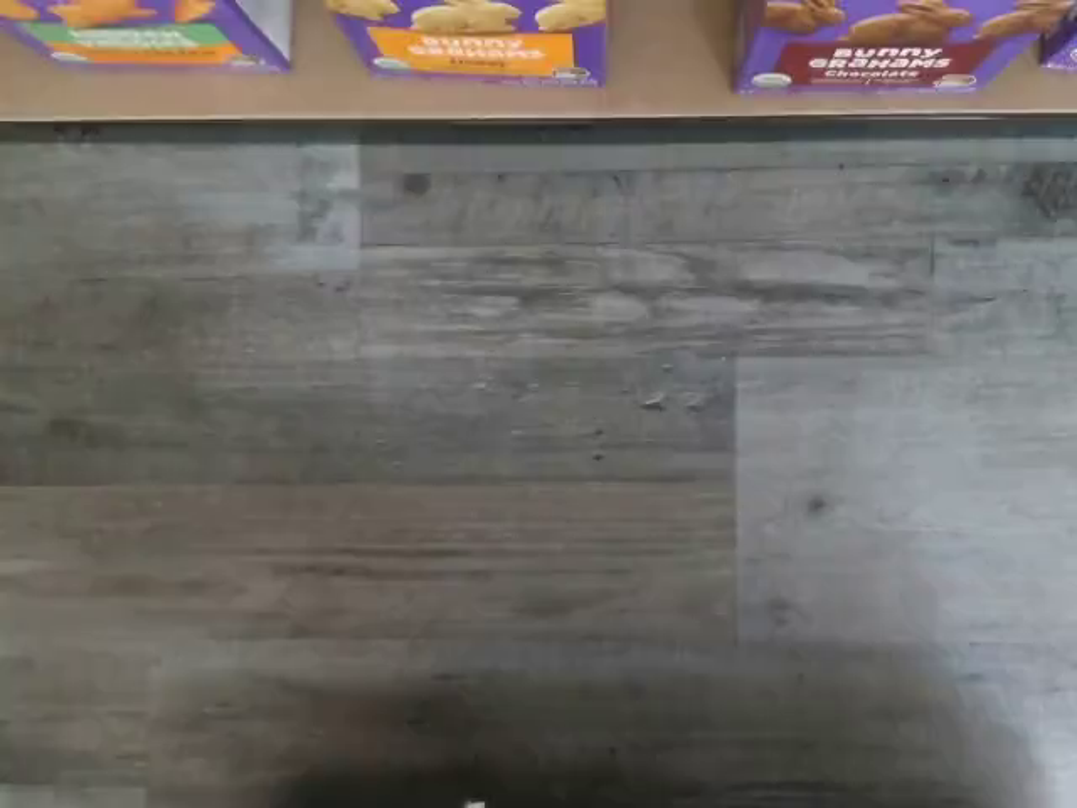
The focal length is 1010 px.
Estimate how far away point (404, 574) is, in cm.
67.0
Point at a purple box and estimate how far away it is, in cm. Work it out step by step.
Location: (547, 42)
Edge pixels: (354, 43), (606, 43)
Size in pixels = 606 - 354 = 252 px
Real size ~ 13.4 cm
Depth = focal length * real size / size in pixels = 1010 * 13.4 / 252 = 53.7 cm
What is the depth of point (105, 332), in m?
0.681
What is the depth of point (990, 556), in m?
0.651
